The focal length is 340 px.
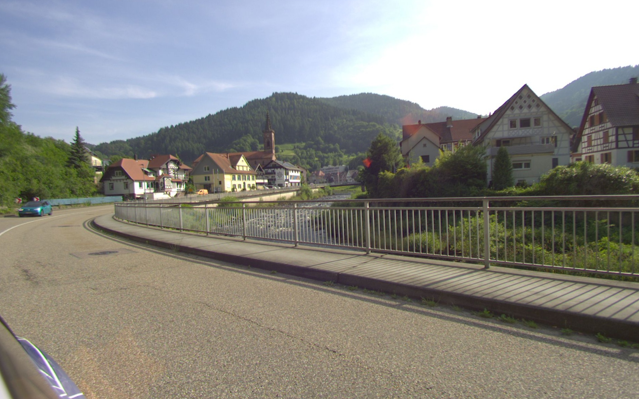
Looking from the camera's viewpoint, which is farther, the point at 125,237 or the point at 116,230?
the point at 116,230

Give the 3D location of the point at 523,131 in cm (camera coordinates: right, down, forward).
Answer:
(2572, -840, 4292)

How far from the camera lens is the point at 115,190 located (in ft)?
252

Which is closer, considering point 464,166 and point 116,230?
point 116,230

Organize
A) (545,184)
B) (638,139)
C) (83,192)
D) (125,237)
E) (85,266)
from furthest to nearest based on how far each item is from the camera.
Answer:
(83,192)
(638,139)
(545,184)
(125,237)
(85,266)

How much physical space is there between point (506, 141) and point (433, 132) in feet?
95.8

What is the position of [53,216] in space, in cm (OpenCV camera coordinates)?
(-2950, 181, 3733)

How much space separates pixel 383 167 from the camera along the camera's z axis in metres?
52.5

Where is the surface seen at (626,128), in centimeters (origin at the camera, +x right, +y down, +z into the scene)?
(3683, -826, 4087)

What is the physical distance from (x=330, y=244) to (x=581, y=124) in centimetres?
5618

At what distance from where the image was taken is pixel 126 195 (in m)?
76.2

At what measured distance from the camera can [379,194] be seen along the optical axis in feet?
168

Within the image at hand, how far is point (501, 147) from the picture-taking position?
3813 centimetres

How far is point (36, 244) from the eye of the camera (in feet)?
43.9

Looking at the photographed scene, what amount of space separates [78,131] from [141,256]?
76.7m

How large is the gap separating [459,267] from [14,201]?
165 feet

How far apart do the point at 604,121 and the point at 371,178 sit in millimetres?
30974

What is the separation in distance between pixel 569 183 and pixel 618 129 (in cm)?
1915

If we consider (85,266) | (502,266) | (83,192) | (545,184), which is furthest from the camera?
(83,192)

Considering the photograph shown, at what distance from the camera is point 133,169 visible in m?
78.7

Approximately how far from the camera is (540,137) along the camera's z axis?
42517mm

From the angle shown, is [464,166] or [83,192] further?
[83,192]

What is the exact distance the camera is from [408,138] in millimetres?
72520
